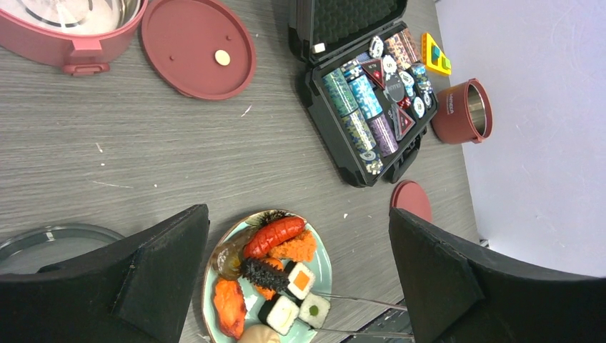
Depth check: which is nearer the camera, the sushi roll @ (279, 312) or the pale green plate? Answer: The sushi roll
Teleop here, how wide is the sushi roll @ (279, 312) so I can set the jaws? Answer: Approximately 4.6 cm
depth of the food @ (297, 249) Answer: Approximately 41.2 cm
